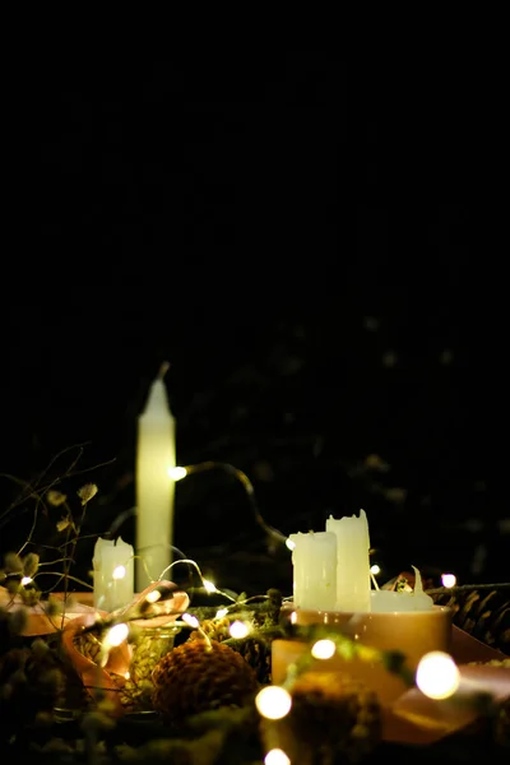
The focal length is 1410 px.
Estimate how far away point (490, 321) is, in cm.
105.0
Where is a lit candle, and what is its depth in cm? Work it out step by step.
Pixel: (154, 485)
Endpoints: (142, 589), (165, 365)
Size in pixels = √((165 - 142)² + (589 - 365)²) = 225 px
True size ≈ 13.4 cm
Depth = focal length × true size / size in pixels = 1410 × 13.4 / 225 = 84.0 cm
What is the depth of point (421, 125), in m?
1.038
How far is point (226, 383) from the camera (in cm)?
113.1
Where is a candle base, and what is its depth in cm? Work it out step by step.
Pixel: (370, 635)
Endpoints: (272, 652), (450, 636)
Size in pixels = √((450 - 272)² + (652 - 636)²) = 179 px
True size ≈ 7.9 cm
Depth = focal length × true size / size in pixels = 1410 × 7.9 / 179 = 62.2 cm
